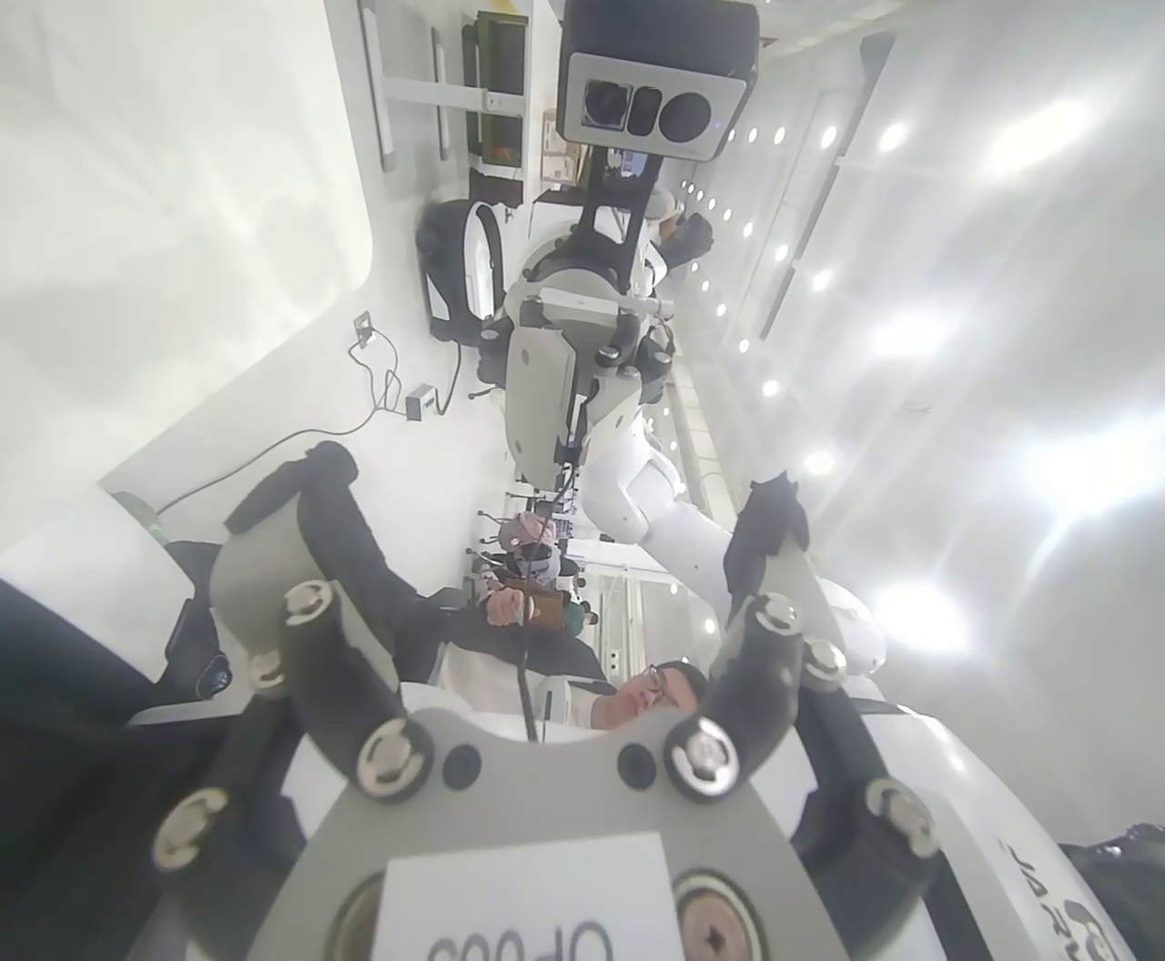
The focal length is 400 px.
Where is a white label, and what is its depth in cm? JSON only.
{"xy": [596, 899], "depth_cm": 4.6}
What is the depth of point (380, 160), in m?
1.589
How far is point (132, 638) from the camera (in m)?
0.561
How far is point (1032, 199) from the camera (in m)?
3.077
